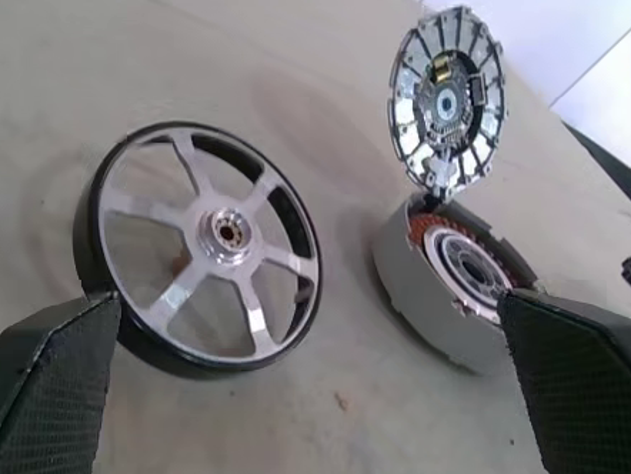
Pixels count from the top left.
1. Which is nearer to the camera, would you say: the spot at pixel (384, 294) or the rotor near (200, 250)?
rotor near (200, 250)
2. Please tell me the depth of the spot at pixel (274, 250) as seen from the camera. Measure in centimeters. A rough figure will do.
19
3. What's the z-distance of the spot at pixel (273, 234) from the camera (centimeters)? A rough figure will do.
21
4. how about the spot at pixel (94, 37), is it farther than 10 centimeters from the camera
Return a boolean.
true
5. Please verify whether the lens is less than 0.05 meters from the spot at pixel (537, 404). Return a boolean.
false
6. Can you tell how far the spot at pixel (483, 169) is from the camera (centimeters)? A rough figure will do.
31
